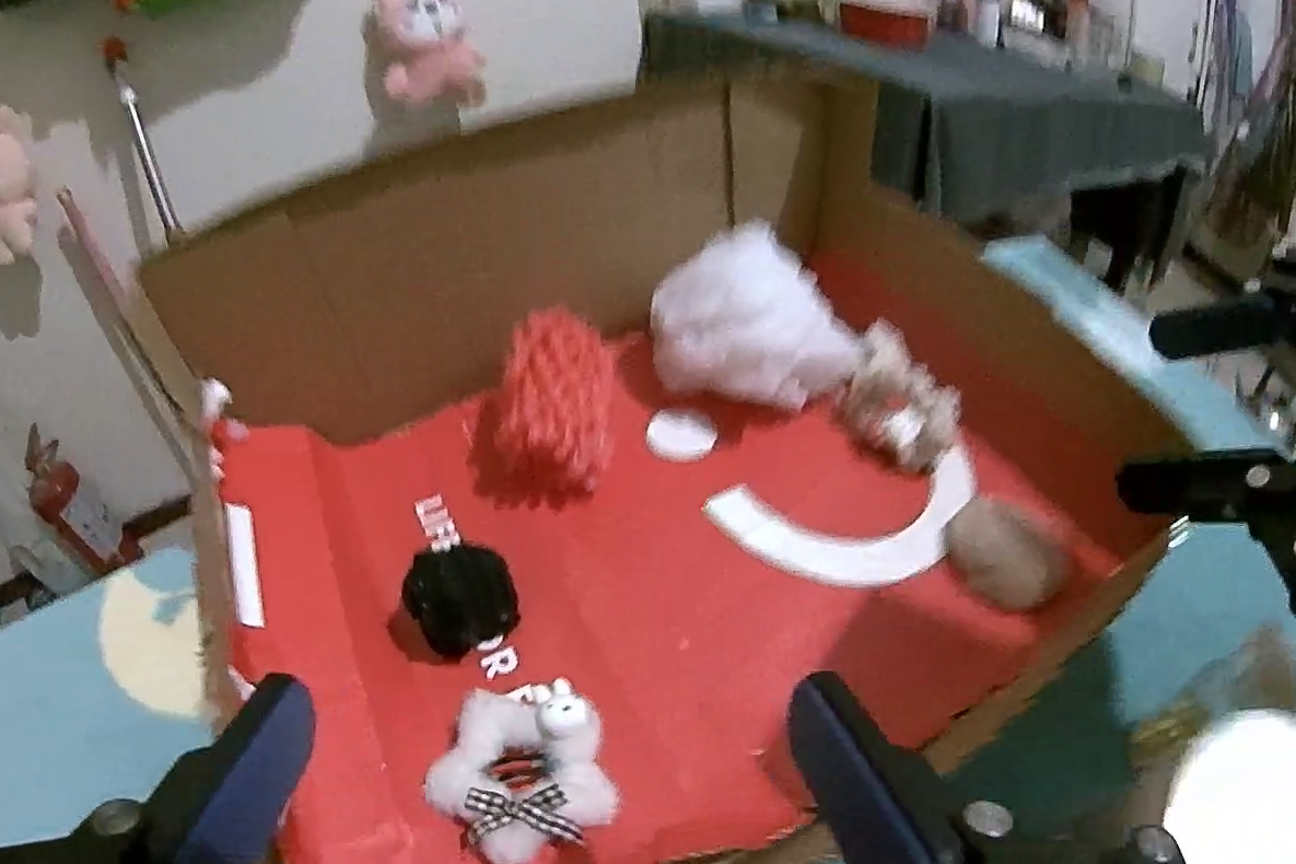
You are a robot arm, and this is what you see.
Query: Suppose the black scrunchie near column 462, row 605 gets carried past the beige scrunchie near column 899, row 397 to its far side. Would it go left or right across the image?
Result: right
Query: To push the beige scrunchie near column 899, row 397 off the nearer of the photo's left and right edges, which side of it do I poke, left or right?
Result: left
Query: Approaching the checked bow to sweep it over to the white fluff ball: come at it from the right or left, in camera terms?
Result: left
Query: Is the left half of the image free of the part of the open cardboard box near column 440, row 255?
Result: no
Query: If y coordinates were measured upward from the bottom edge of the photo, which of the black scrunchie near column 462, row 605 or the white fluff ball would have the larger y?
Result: the white fluff ball
